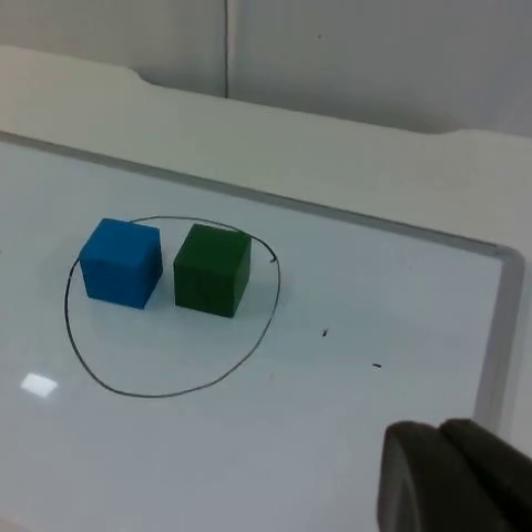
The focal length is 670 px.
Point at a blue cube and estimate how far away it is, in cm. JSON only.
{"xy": [122, 255], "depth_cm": 51.2}
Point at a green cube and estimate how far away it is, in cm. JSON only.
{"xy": [213, 261], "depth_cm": 50.2}
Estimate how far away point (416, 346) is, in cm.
50.7
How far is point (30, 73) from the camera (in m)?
0.85
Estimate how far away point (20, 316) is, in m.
0.54
